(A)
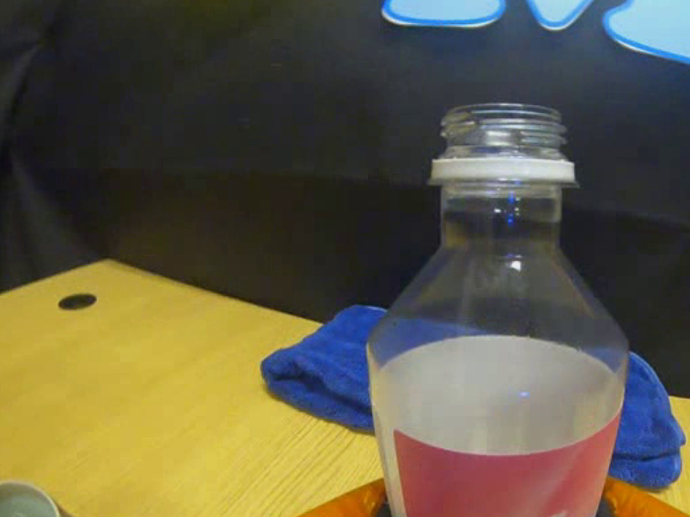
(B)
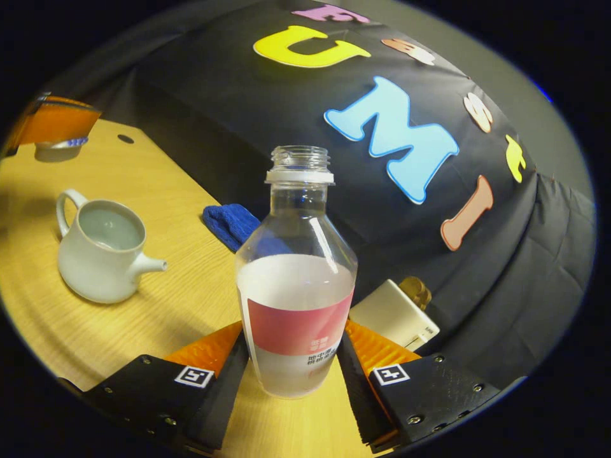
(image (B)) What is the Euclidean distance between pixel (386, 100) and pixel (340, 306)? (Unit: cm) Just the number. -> 55.6
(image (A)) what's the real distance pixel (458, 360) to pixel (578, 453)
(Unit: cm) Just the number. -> 3.0
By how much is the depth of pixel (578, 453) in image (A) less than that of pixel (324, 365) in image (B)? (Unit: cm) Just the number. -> 2.9
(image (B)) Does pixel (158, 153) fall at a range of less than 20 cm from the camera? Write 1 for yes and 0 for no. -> 0
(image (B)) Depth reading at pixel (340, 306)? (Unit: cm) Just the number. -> 8.0
